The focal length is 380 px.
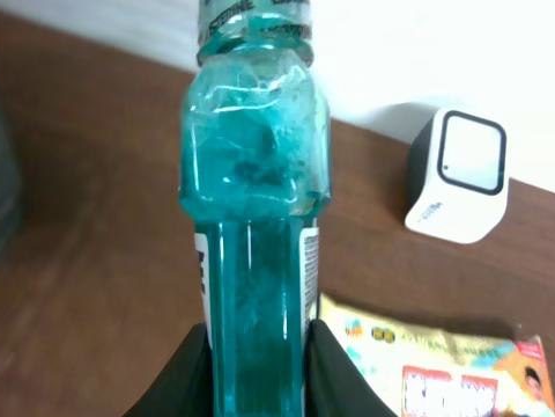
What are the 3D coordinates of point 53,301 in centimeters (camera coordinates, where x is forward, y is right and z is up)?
(30.4, -18.6, -7.8)

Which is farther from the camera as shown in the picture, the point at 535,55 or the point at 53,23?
the point at 53,23

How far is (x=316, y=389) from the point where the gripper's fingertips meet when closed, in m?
0.027

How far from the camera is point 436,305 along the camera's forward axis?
15.04 inches

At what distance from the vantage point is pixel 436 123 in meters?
0.406

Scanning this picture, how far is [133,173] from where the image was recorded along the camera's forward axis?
387 millimetres

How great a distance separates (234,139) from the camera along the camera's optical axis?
0.070 metres

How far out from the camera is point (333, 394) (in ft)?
0.202

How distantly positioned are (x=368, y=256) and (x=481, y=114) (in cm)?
22.6

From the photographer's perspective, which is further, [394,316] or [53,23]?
[53,23]

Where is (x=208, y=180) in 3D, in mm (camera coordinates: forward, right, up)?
(71, -13, 5)

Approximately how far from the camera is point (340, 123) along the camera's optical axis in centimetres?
49.7

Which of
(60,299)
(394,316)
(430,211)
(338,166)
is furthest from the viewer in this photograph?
(338,166)

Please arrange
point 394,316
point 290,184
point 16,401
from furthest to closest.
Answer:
point 394,316 → point 16,401 → point 290,184

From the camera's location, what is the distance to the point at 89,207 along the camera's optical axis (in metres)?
0.355

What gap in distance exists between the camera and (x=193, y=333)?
8.4cm

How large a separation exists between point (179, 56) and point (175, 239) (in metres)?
0.263

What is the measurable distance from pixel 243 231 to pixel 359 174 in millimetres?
399

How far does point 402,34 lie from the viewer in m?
0.397

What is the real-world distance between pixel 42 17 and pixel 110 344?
17.48 inches

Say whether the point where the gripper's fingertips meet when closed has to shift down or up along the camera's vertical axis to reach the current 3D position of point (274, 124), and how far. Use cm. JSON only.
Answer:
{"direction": "up", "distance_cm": 5.0}

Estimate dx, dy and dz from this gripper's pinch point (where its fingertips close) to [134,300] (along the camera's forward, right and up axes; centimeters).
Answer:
(22.4, -11.9, -4.6)

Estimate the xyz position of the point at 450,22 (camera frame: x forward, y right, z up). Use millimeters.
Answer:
(377, 172, 185)

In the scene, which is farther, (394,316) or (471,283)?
(471,283)

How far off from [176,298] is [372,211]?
23.4cm

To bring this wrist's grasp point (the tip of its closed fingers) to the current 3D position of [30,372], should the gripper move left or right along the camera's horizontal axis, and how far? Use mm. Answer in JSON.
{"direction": "left", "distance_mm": 182}

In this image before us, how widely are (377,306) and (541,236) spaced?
0.253 meters
